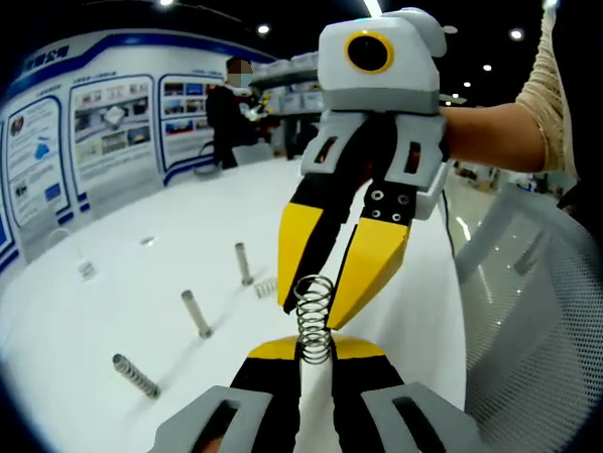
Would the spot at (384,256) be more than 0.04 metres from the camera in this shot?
yes
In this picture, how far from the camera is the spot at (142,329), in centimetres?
roughly 18.5 centimetres
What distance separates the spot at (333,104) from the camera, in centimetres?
roughly 12.9 centimetres
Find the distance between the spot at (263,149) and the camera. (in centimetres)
roughly 167.4 centimetres
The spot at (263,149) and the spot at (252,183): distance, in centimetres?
roughly 94.3 centimetres
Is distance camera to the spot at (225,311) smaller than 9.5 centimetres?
no
